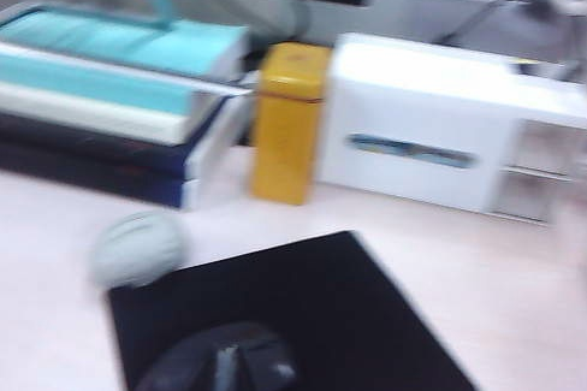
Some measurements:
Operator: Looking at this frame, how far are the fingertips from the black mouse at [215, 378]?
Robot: 10 mm
